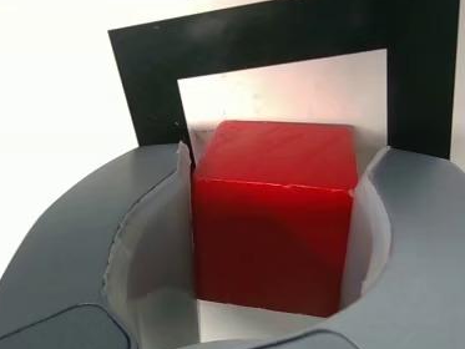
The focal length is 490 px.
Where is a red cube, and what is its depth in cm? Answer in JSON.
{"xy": [274, 183], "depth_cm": 12.1}
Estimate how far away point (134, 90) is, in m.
0.157
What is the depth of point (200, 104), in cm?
15.5
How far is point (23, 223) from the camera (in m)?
0.194
